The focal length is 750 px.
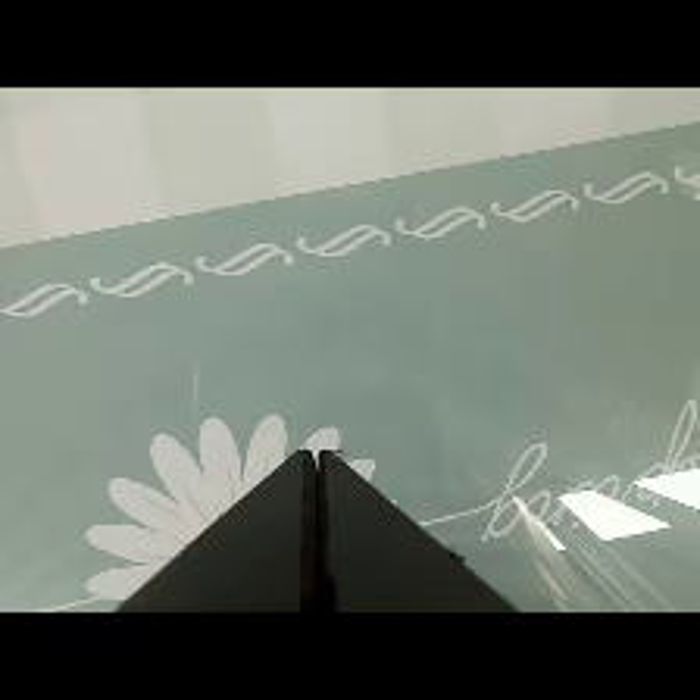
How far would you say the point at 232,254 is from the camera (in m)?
0.257

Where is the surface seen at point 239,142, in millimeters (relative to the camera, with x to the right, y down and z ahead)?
(-29, -73, 248)

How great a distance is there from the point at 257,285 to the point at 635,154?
0.145m

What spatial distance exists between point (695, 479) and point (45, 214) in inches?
10.73

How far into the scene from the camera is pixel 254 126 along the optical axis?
24.7 centimetres

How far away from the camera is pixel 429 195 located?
263 millimetres

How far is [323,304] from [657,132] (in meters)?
0.136

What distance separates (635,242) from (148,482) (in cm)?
20.2

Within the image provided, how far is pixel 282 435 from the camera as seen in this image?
27.7 centimetres

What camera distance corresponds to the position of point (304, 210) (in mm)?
258

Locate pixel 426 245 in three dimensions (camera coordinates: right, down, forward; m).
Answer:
(0.036, -0.042, 0.268)

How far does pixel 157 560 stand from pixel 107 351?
0.272 feet

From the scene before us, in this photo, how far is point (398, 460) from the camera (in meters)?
0.288

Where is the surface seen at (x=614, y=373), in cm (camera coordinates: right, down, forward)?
(11.3, 0.4, 29.4)

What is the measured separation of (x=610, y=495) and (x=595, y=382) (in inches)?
1.98

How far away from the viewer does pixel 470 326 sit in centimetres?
27.9

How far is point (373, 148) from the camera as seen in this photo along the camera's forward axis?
0.256m

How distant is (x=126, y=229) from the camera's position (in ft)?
0.818
